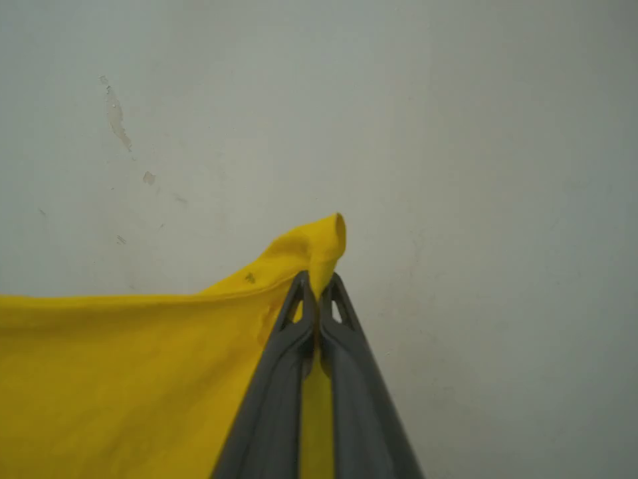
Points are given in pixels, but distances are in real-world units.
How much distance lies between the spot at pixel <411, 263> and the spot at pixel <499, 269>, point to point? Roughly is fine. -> around 10 cm
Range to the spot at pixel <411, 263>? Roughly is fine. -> around 38 cm
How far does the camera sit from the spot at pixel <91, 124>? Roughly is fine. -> around 40 cm
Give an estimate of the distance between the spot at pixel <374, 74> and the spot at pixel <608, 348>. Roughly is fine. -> around 42 cm
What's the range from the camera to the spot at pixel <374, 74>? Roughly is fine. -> around 34 cm
